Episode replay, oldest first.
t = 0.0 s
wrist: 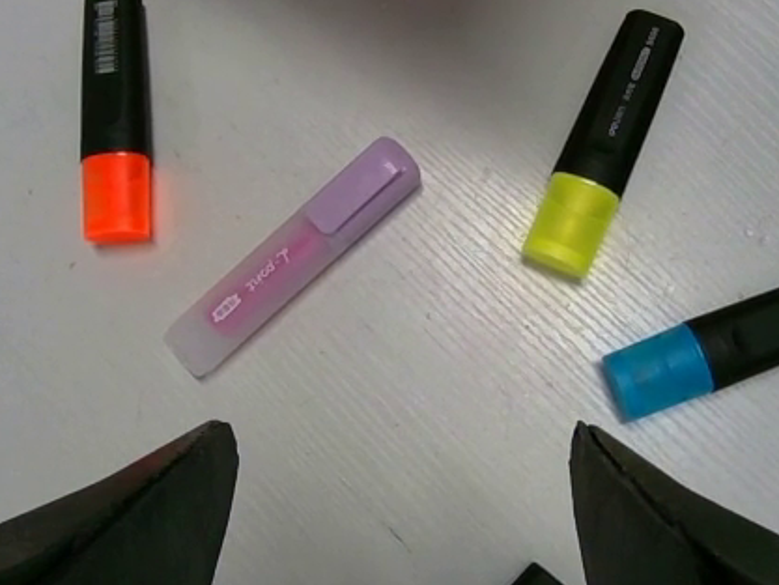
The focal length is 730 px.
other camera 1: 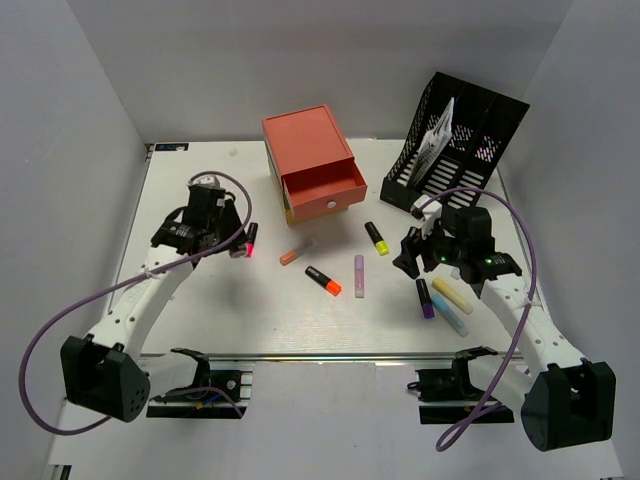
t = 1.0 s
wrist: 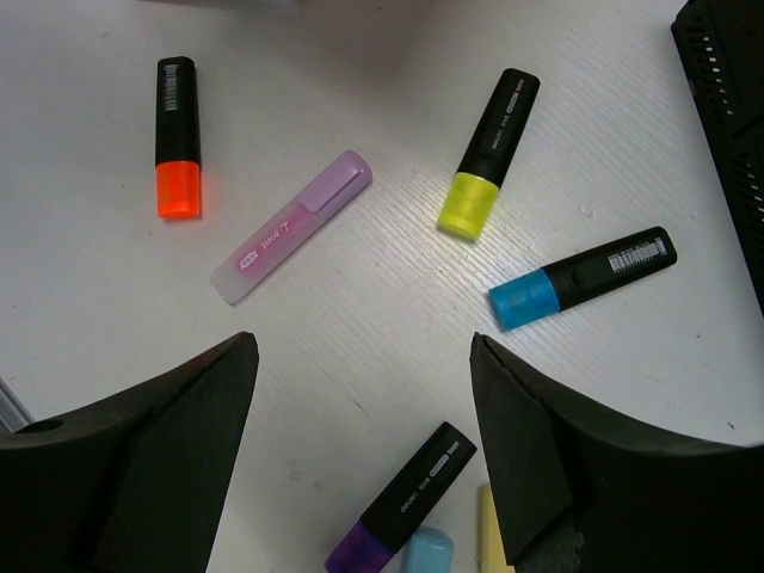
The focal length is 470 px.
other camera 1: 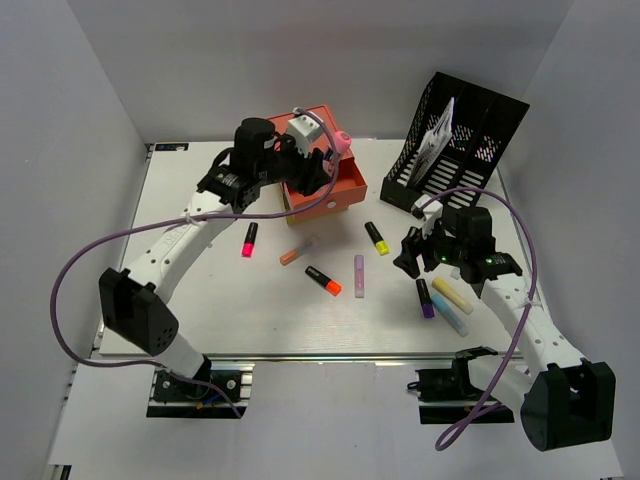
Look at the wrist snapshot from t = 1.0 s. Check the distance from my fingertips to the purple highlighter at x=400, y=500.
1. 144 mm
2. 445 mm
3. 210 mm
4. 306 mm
1
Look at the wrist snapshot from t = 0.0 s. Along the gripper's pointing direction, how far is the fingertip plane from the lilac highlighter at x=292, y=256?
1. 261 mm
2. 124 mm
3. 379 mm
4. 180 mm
2
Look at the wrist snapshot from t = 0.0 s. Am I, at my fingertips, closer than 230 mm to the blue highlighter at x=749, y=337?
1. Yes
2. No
1
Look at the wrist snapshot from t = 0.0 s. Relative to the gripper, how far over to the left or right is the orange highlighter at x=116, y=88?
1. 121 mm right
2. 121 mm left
2
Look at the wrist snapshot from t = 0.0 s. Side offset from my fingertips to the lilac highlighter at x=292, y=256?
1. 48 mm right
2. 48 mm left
2
